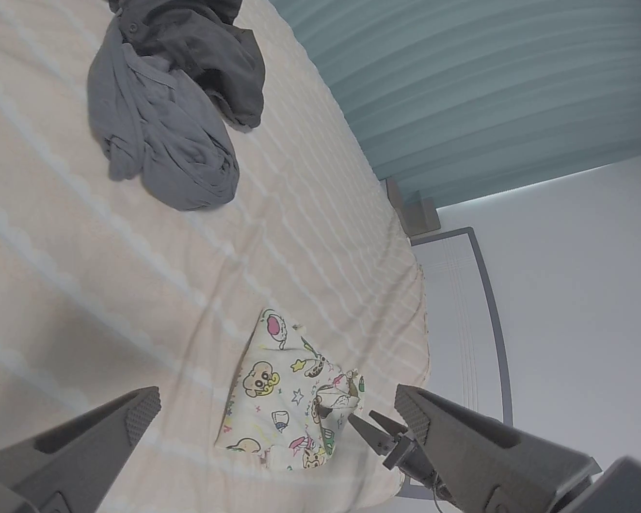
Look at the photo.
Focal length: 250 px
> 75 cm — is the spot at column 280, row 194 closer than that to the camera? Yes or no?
yes
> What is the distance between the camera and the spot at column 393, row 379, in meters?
0.790 m
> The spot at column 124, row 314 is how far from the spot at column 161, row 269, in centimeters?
6.3 cm
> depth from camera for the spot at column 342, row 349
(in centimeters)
54.6 cm
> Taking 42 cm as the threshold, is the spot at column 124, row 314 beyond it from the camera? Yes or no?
no
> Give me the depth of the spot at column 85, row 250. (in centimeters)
16.3 cm
